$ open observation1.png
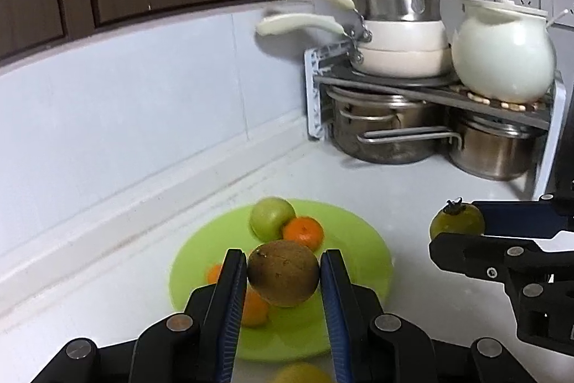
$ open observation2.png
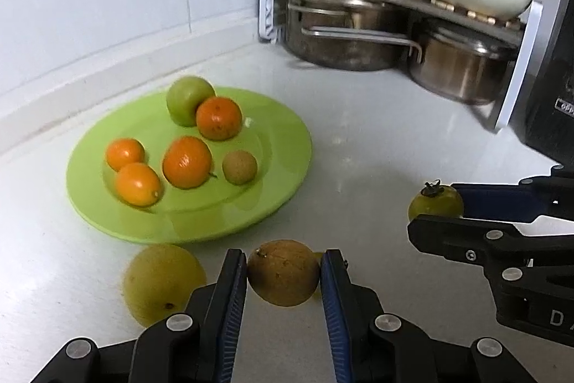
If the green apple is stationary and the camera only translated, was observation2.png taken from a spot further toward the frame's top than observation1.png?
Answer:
No.
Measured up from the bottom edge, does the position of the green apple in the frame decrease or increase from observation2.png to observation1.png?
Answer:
Decrease.
